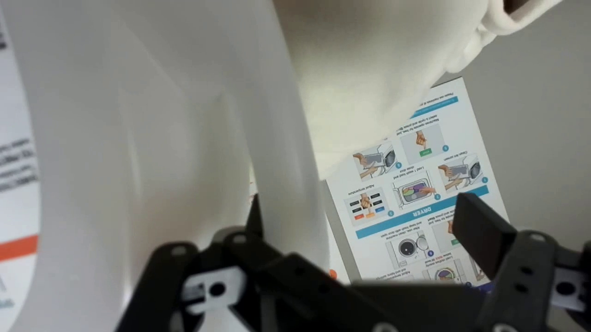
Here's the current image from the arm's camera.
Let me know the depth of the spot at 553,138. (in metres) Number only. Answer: 0.868
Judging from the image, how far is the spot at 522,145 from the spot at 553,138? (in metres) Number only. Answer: 0.080
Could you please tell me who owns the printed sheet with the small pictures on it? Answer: Sorry, the photo can't tell that.
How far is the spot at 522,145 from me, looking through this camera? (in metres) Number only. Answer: 0.870
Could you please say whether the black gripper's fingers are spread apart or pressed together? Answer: The gripper's fingers are spread apart.
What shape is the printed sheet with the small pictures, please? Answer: The printed sheet looks rectangular.
